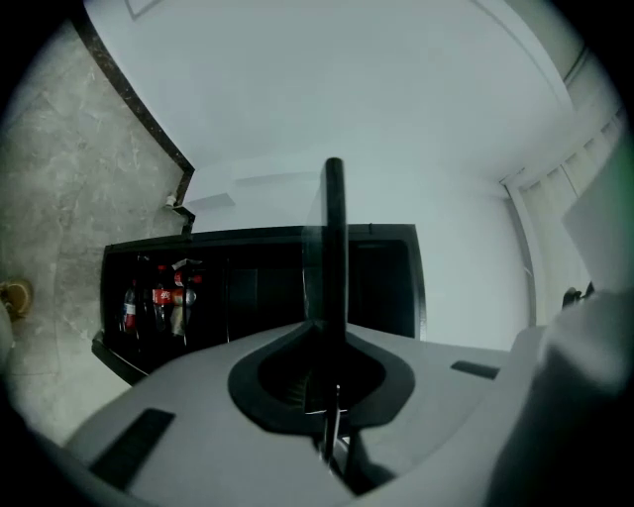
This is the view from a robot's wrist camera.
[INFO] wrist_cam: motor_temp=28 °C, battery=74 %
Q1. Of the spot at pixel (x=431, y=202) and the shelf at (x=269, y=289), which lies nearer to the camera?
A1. the shelf at (x=269, y=289)

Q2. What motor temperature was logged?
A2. 28 °C

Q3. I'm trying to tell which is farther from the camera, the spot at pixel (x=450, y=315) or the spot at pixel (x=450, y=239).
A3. the spot at pixel (x=450, y=239)

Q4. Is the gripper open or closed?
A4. The gripper looks closed.

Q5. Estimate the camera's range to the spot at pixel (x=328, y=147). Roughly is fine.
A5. approx. 736 millimetres

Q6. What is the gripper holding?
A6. It doesn't appear to be holding anything.

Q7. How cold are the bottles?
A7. I can't tell the bottles' temperature from a photo.

